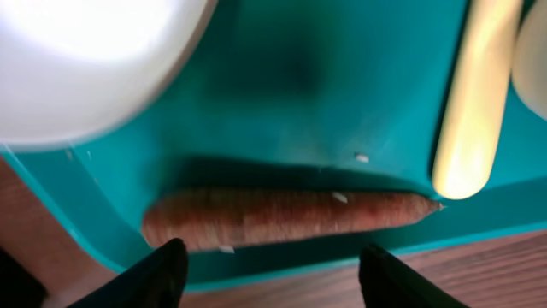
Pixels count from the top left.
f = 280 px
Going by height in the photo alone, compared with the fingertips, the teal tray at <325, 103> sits higher.
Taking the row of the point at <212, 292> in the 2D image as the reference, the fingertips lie above it.
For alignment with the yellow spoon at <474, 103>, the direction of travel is right.
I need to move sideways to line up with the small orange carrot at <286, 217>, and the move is 0.6 centimetres right.
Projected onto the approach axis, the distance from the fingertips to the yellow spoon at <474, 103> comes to 2.7 centimetres.
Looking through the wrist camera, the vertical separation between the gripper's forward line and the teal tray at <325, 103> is 4.2 centimetres up.
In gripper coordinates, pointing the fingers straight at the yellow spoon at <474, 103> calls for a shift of 7.3 centimetres right and 4.5 centimetres up.
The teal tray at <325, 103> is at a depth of 11.0 centimetres.
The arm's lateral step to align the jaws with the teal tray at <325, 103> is 2.1 centimetres right.
